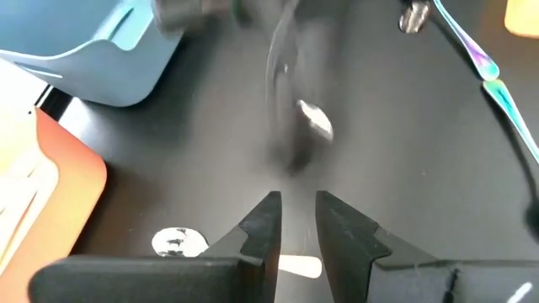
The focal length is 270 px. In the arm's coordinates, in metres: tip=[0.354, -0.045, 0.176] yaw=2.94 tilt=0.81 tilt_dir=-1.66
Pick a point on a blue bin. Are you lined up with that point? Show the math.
Blue bin: pixel (90, 45)
Going straight down, the gripper lands at: (306, 253)
Offset right in the image ≈ -0.201 m
Offset up in the image ≈ 0.188 m
Image right, in the arm's axes = (cos(yaw), sin(yaw)) = (cos(2.94), sin(2.94)) = (-0.980, 0.200)
Image up, in the arm's axes = (-sin(yaw), cos(yaw)) = (-0.200, -0.980)
Move = offset right × image right + offset up × image up = -0.201 × (-0.980, 0.200) + 0.188 × (-0.200, -0.980) = (0.159, -0.224) m
Goal = tip + move = (0.354, -0.045) + (0.159, -0.224) = (0.513, -0.269) m
Length of the move = √(0.159² + (-0.224)²) = 0.275 m
Lined up (within 0.02 m)? 0.275 ≥ 0.02, so no
